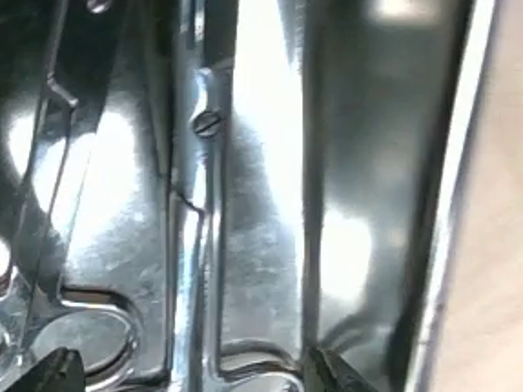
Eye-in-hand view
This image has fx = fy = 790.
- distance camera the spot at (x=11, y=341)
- 15.7 cm
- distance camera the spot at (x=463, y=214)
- 17.9 cm
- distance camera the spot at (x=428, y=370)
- 21.0 cm
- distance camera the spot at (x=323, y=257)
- 17.1 cm
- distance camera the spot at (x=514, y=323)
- 20.9 cm
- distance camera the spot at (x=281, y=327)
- 17.9 cm
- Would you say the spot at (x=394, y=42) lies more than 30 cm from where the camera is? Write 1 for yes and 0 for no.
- 0
